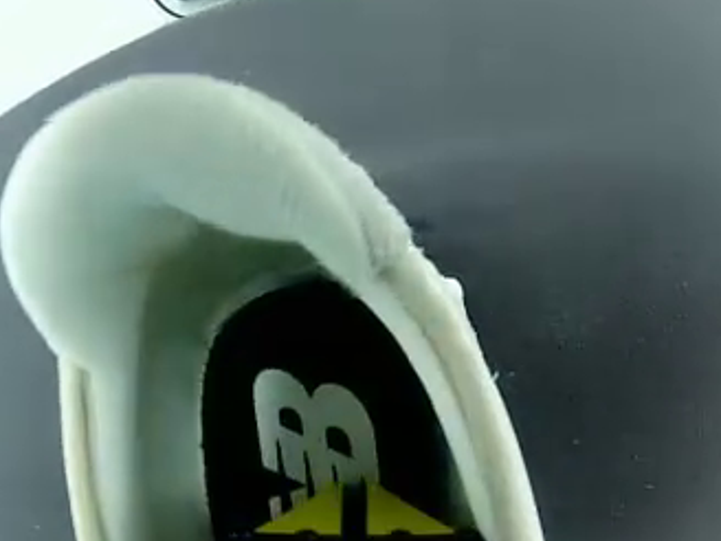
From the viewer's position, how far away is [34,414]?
0.502ft

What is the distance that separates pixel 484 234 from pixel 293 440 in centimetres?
9.1

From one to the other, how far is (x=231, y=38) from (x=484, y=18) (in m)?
0.112

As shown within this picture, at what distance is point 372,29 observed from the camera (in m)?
0.180

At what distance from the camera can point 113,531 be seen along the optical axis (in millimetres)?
67

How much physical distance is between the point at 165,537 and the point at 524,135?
16.6cm

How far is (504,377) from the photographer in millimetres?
139

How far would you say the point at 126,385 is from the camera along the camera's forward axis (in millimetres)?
76

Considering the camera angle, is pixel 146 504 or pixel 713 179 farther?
pixel 713 179

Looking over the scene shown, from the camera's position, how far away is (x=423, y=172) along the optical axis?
16.0 cm

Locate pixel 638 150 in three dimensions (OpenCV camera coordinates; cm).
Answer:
(10.8, -5.0, 15.4)

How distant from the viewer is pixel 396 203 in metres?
0.158

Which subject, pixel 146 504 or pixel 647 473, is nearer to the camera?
pixel 146 504

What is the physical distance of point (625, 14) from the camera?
0.173 meters

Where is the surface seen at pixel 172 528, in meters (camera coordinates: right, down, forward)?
(-0.038, 0.051, 0.076)

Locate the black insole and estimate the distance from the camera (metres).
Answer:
(306, 432), 0.107 metres

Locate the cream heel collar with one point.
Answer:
(165, 179)

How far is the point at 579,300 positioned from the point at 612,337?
0.057ft

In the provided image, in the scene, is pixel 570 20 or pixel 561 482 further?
pixel 570 20
